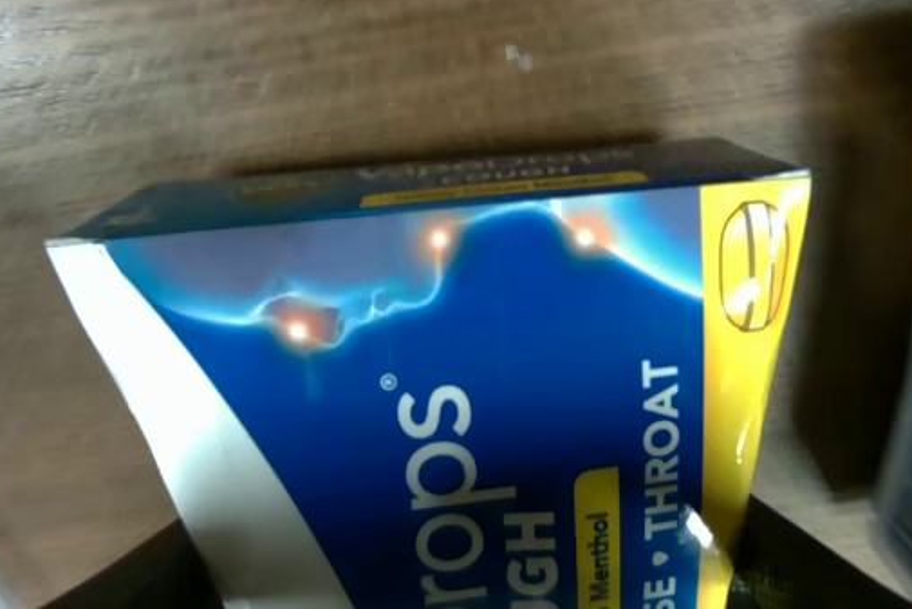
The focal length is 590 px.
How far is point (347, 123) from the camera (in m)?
0.09
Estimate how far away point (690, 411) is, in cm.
6.7
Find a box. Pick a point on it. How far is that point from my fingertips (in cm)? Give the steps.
Where the fingertips would meet: pixel (497, 496), depth ≈ 9.5 cm
Box: pixel (437, 353), depth ≈ 6.1 cm
Ahead = object depth - fingertip depth = 6.1 - 9.5 = -3.4 cm
Right of the fingertips ≈ -0.6 cm
Down from the fingertips ≈ -2.7 cm
Distance = sqrt(ahead^2 + right^2 + down^2) = sqrt((-3.4)^2 + (-0.6)^2 + (-2.7)^2) = 4.4 cm
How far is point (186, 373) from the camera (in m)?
0.06
